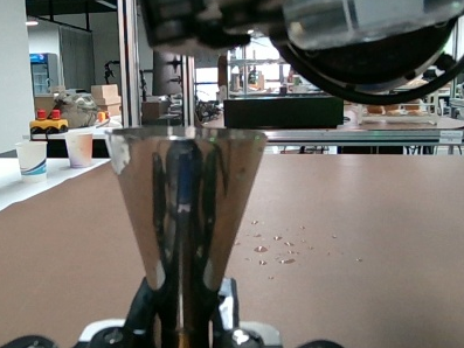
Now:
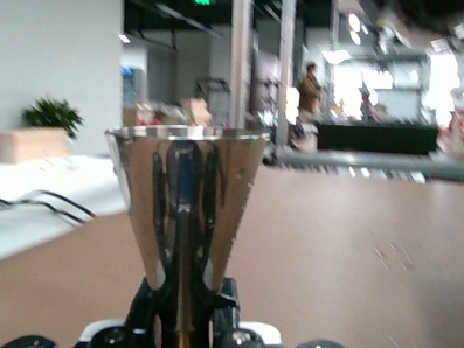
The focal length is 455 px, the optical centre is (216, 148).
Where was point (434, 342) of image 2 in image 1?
out of view
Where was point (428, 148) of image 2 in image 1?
[337, 121]
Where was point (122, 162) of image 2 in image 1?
moved
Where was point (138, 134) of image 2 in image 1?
moved
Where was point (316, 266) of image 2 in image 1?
hidden
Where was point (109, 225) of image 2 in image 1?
out of view
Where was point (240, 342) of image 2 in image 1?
on the gripper
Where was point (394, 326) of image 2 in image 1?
out of view
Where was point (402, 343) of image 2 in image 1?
out of view
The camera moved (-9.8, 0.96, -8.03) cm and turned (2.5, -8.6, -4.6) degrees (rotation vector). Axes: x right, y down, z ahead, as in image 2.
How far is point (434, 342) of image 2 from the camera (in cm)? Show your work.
Match in image 1: out of view, so can't triangulate
Depth by eye ≈ 37.6 cm
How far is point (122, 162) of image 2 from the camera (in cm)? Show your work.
Match in image 1: it moved, so can't triangulate
Depth by eye ≈ 11.5 cm
